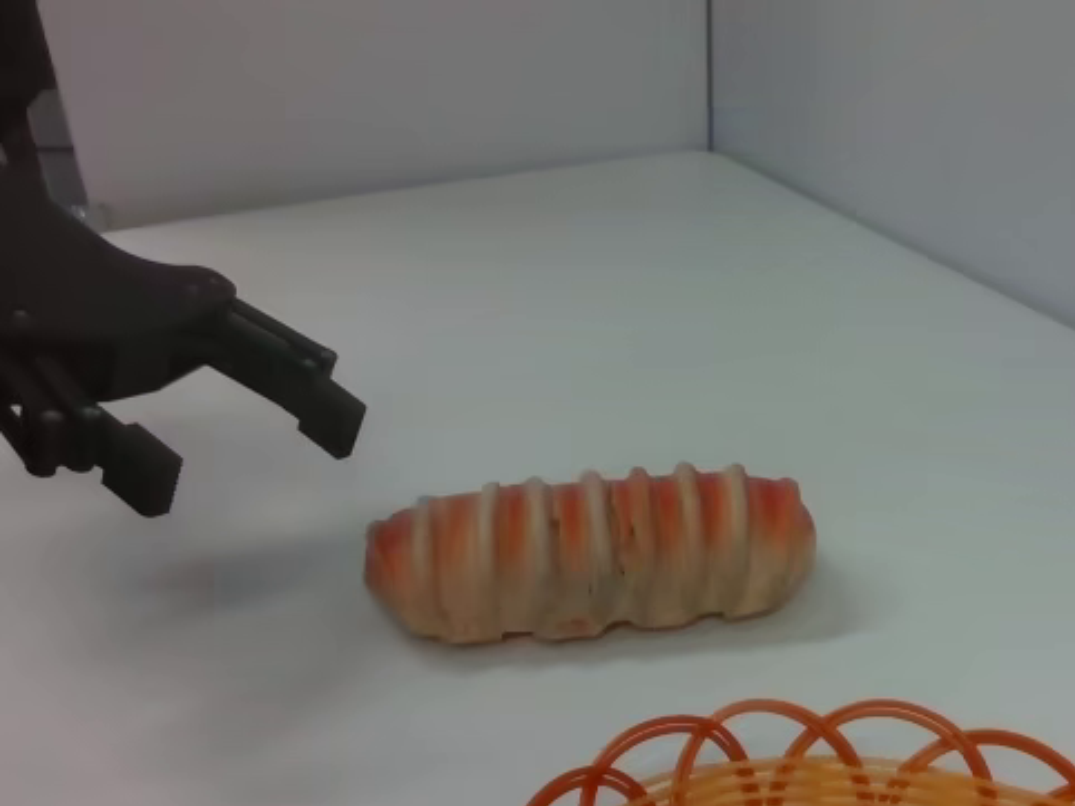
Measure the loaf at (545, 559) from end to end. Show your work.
Real size: about 14.4 cm
Endpoints: (366, 579), (812, 531)
Size in the image = sqrt((812 - 366)^2 + (579 - 531)^2) = 449 px
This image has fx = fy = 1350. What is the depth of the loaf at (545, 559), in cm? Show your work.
Depth = focal length * real size / size in the image = 1350 * 14.4 / 449 = 43.3 cm
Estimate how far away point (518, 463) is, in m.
0.548
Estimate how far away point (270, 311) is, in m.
0.701
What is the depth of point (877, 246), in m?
0.782
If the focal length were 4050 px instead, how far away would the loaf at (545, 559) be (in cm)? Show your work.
Depth = focal length * real size / size in the image = 4050 * 14.4 / 449 = 129.9 cm
